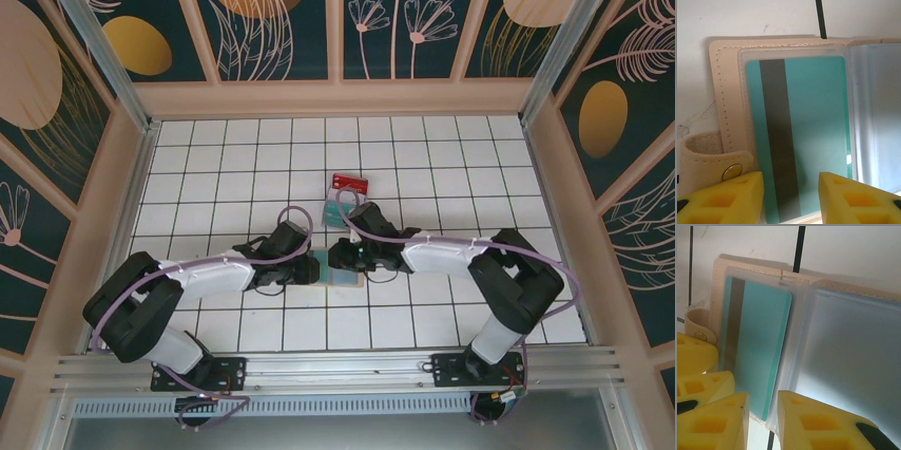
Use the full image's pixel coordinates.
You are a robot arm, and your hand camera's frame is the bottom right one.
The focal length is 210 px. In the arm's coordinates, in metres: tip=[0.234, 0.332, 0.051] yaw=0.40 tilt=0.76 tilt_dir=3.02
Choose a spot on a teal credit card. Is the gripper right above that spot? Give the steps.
Teal credit card: at (759, 338)
Spot straight below the gripper: (798, 381)
Gap right in the picture ~ -0.027 m
Gap up in the picture ~ 0.021 m
Picture right, in the arm's axes = (cos(yaw), sin(yaw)) = (cos(0.40), sin(0.40)) = (0.921, 0.389)
Picture up, in the arm's axes = (-sin(yaw), cos(yaw)) = (-0.389, 0.921)
Move = gap right * picture right + gap up * picture up = -0.027 * (0.921, 0.389) + 0.021 * (-0.389, 0.921) = (-0.033, 0.009) m
Target = tip + move = (0.234, 0.332) + (-0.033, 0.009) = (0.201, 0.341) m
Distance to move = sqrt((-0.033)**2 + 0.009**2) = 0.034 m
Lined up (within 0.02 m)? 0.034 >= 0.02, so no
